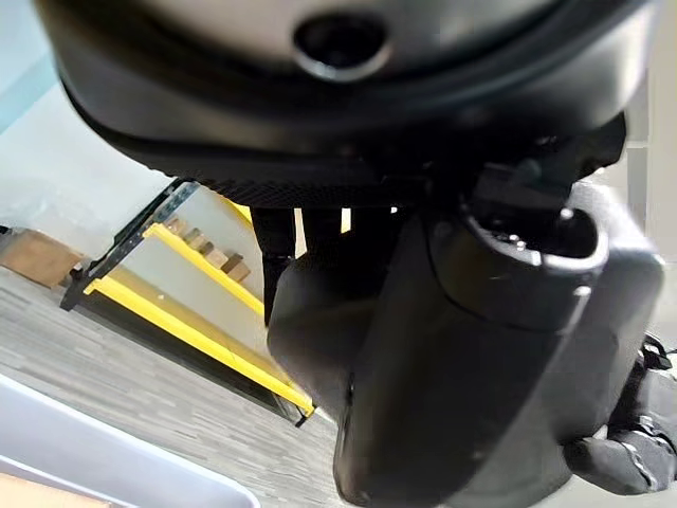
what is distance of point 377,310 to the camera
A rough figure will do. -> About 8 cm.
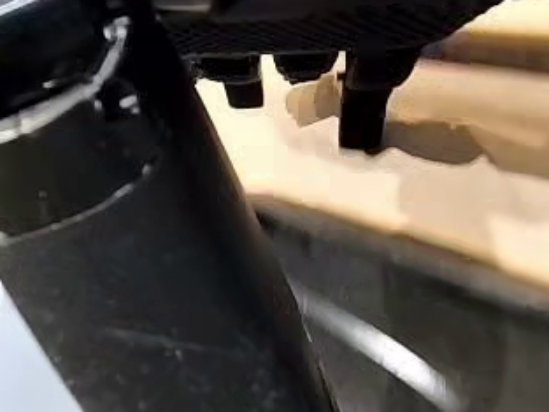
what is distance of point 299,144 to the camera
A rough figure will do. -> About 22 cm.
